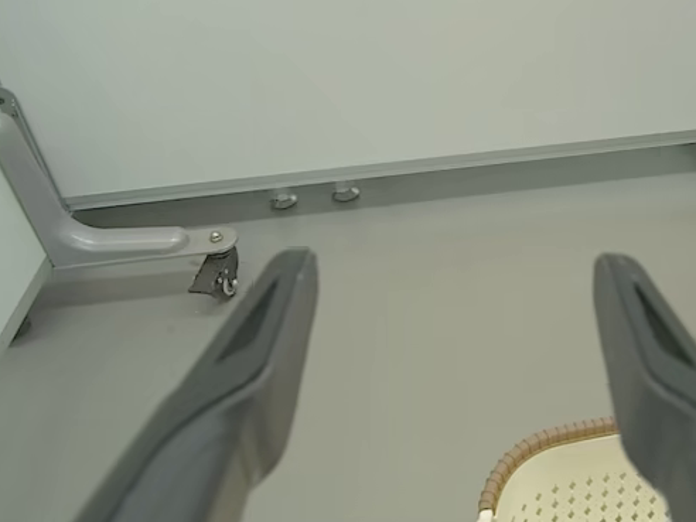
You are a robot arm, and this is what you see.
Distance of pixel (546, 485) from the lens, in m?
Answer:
0.476 metres
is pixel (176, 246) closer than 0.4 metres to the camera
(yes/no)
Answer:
No
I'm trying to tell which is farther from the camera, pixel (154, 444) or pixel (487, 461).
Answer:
Pixel (487, 461)
